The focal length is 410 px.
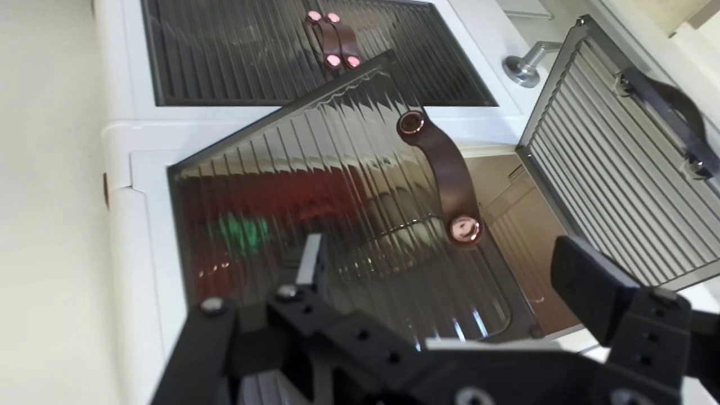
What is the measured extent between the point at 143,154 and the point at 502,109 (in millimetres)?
404

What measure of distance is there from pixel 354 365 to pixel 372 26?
52.1cm

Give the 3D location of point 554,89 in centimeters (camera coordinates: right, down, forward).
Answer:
(18.4, -10.6, 38.9)

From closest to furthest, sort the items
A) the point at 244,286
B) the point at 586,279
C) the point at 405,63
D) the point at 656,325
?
the point at 656,325, the point at 586,279, the point at 244,286, the point at 405,63

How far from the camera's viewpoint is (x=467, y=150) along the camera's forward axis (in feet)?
1.51

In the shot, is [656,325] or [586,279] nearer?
[656,325]

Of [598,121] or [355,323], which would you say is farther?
[598,121]

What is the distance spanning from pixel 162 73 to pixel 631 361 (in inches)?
15.48

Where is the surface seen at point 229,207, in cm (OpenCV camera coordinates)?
(-10.5, 0.4, 33.4)

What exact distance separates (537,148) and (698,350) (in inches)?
14.70

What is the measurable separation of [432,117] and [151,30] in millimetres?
299

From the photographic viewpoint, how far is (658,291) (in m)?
0.12

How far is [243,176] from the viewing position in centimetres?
34.9

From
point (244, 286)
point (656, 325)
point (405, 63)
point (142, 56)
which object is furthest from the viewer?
point (405, 63)

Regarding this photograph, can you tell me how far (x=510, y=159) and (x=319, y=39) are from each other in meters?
0.28

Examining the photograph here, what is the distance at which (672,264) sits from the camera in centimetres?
35.2

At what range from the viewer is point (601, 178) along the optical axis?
383 millimetres

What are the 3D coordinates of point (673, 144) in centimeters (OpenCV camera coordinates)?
(23.2, -4.2, 30.5)

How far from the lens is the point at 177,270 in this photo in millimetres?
275

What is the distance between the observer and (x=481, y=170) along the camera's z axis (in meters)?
0.58

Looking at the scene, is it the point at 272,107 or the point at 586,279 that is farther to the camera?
the point at 272,107

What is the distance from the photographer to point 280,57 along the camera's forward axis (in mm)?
441

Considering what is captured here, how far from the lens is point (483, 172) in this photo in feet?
1.91
